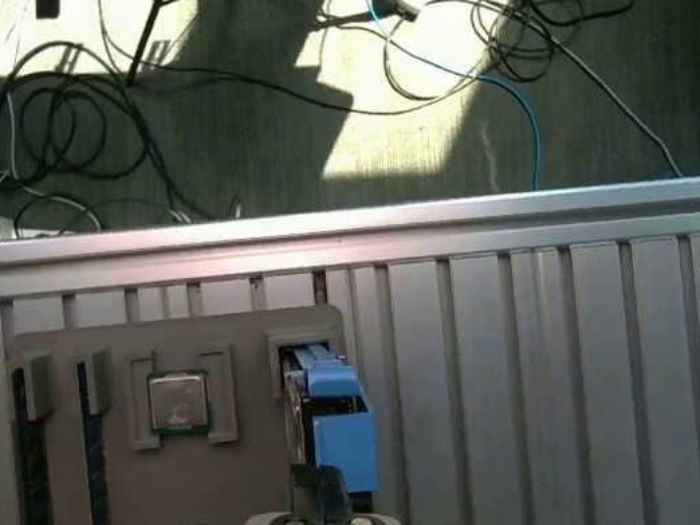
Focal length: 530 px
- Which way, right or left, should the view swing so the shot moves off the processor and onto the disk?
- Right.
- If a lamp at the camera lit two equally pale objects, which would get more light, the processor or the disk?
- The disk.
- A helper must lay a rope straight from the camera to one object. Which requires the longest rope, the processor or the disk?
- The processor.
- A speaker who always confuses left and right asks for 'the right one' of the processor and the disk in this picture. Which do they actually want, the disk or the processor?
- The processor.
